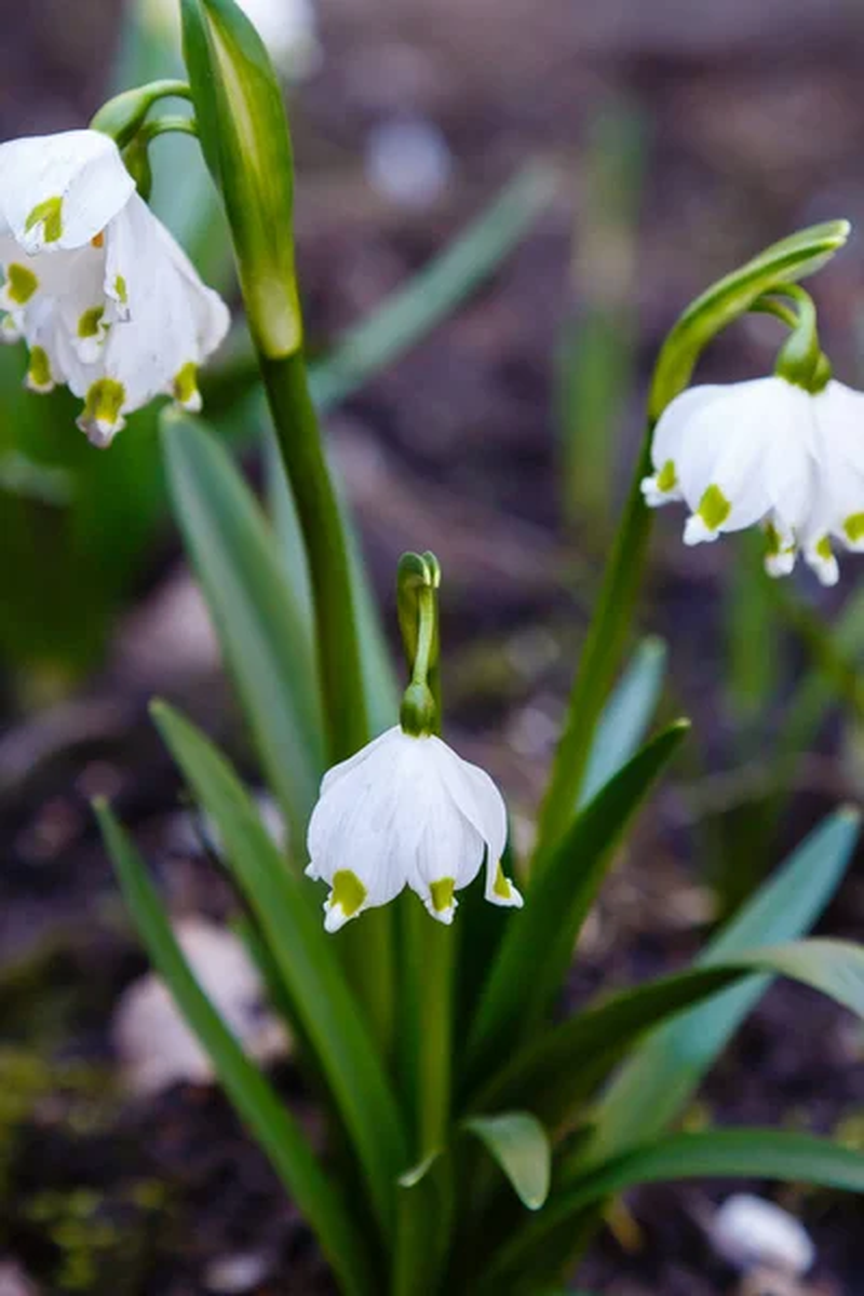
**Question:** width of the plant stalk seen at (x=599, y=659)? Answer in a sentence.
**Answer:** Side to side, the width of the plant stalk seen at (x=599, y=659) is about 0.004 m.

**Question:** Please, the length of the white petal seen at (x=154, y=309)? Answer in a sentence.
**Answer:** Measured end to end, the white petal seen at (x=154, y=309) is approximately 0.021 m.

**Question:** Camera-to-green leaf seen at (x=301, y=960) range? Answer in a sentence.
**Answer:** The camera sees the green leaf seen at (x=301, y=960) at a depth of 0.287 m.

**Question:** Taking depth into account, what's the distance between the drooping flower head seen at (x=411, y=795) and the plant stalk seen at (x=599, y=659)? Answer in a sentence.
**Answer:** The distance separating the drooping flower head seen at (x=411, y=795) and the plant stalk seen at (x=599, y=659) is roughly 0.055 m.

